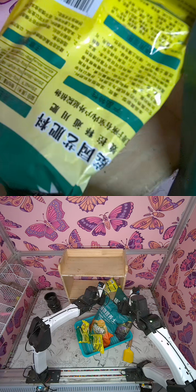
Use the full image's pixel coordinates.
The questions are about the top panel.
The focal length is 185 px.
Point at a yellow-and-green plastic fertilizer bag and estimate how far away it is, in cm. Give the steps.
Pixel: (65, 65)
Edge pixels: (1, 30), (143, 125)
Size in the image = sqrt((143 - 1)^2 + (125 - 30)^2) = 171 px
True size: about 8.3 cm
Depth = focal length * true size / size in the image = 185 * 8.3 / 171 = 9.0 cm
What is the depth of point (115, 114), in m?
0.084
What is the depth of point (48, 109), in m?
0.086
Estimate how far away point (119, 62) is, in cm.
8.4
